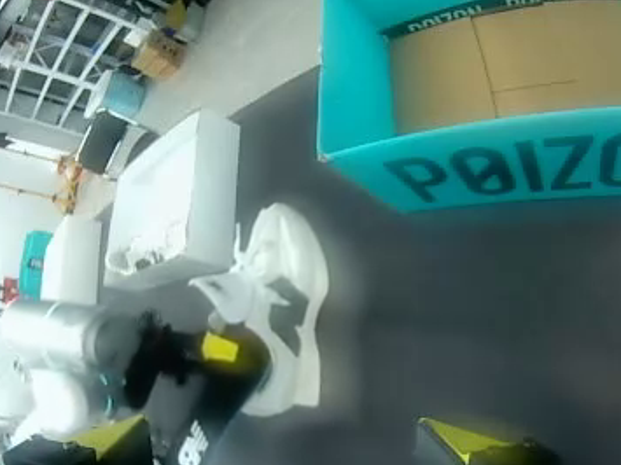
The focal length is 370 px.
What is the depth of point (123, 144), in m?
1.616
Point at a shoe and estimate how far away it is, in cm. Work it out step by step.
Location: (277, 282)
Endpoints: (247, 245), (314, 405)
Size in pixels = √((314 − 247)² + (405 − 245)²) = 173 px
Actual size ≈ 23.2 cm
Distance = focal length × actual size ÷ size in pixels = 370 × 23.2 ÷ 173 = 49.6 cm
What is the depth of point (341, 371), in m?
0.457
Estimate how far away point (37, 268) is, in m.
1.542
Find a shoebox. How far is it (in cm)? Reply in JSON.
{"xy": [518, 58], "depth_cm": 31.8}
